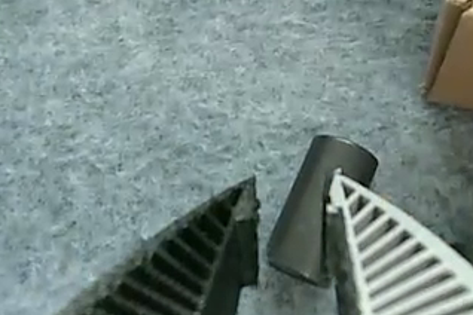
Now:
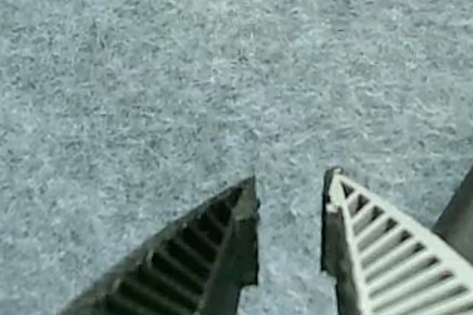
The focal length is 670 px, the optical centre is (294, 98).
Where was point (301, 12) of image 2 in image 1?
[127, 39]
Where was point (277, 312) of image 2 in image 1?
out of view
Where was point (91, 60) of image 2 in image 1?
out of view
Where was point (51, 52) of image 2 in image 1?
out of view
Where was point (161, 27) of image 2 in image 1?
out of view
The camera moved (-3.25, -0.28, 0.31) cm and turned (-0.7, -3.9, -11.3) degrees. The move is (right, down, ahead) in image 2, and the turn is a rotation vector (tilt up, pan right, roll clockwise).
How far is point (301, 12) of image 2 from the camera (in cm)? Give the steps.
Match in image 1: (127, 39)
Lens distortion: small
Corrected for the turn = (127, 39) rotated by (0.7, 3.9, 11.3) degrees = (190, 5)
Disparity in x = 190 - 301 = -111 px
Pixels from centre = 190 - 294 = -104 px
Depth = (focal length * move right - pixels from centre * move ahead) / disparity = (670 * (-3.25) - (-104) * 0.31) / (-111) = (-2177.5 - (-32.24)) / (-111) = -2145.26 / (-111) = 19.3 cm
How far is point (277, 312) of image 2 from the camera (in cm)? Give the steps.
Match in image 1: out of view, so can't triangulate
Depth: about 16.4 cm
